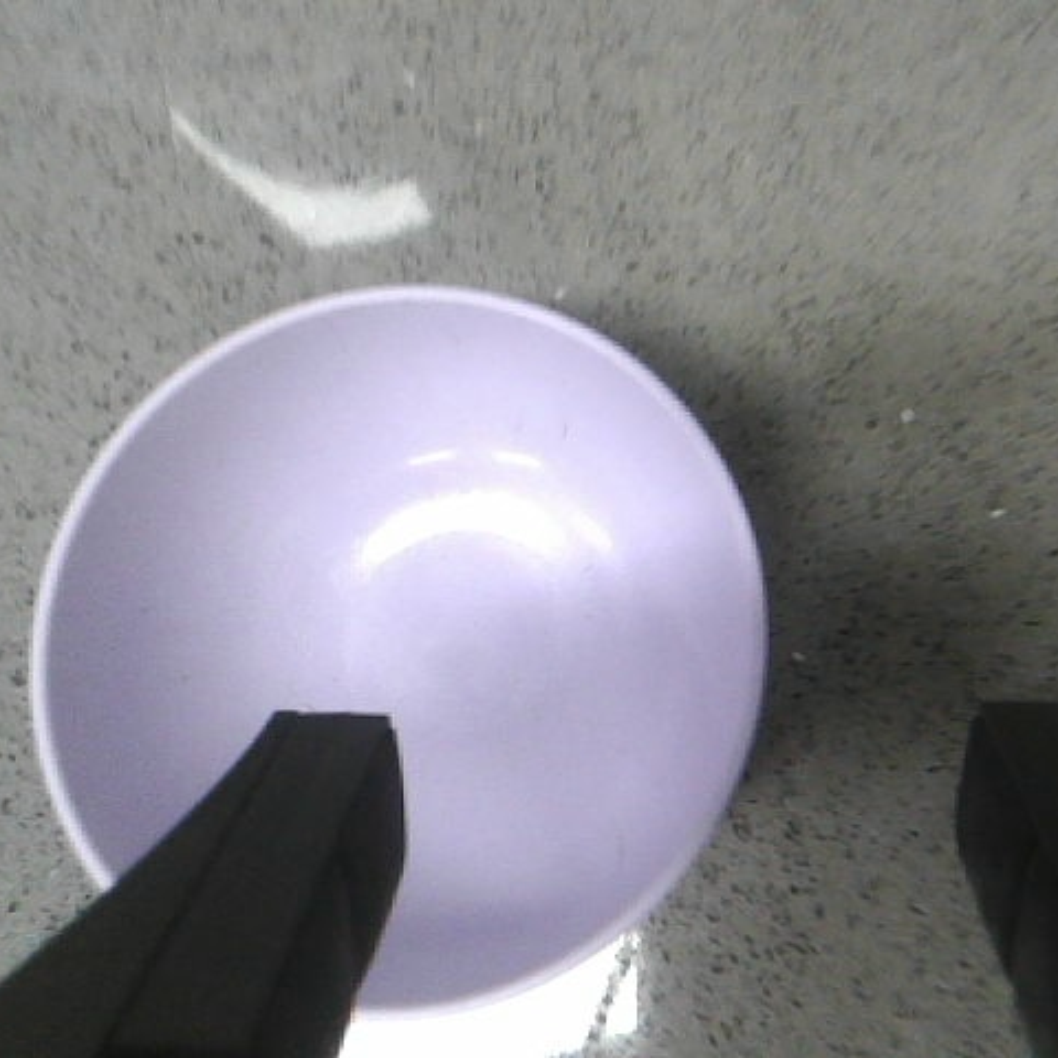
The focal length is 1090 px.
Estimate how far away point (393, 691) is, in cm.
24.5
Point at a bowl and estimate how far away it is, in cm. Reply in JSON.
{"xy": [402, 598], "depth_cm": 25.0}
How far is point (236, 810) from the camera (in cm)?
9.9
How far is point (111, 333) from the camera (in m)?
0.277
